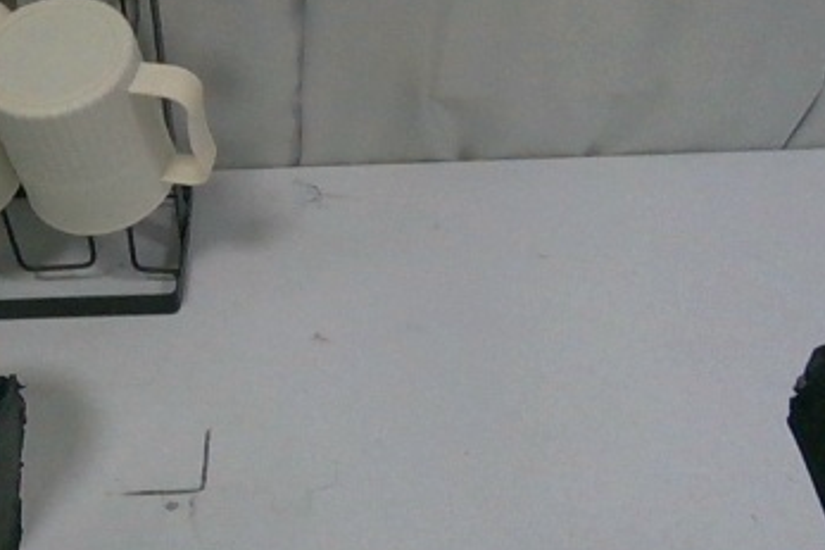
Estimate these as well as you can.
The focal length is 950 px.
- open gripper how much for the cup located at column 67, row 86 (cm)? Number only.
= 8.1
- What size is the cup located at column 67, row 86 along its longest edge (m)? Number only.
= 0.117
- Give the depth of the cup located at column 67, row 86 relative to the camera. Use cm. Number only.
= 42.0
